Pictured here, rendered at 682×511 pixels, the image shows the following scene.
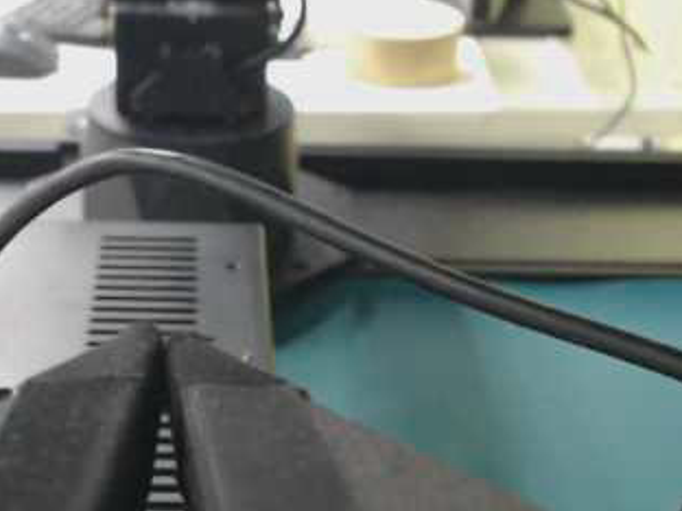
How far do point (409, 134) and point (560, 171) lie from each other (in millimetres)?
220

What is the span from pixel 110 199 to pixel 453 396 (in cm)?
22.0

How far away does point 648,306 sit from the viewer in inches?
31.67

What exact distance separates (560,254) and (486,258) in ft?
0.150

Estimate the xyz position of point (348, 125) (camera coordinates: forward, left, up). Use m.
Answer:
(1.136, -0.006, 0.103)

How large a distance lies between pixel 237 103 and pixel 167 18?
66 millimetres

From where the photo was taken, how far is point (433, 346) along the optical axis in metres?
0.761

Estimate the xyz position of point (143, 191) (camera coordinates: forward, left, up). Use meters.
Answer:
(0.762, 0.106, 0.035)

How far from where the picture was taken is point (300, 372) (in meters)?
0.729

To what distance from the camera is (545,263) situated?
84.1 cm

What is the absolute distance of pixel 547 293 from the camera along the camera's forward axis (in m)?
0.814

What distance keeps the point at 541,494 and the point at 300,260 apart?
22.1 centimetres

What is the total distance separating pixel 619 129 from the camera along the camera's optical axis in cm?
116.8

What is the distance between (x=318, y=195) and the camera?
0.886 metres

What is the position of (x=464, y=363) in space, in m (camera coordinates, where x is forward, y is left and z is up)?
(0.746, -0.064, -0.056)

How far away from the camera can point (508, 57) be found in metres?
1.262

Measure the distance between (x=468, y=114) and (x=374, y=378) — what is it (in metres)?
0.457

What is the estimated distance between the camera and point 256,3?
0.724 m
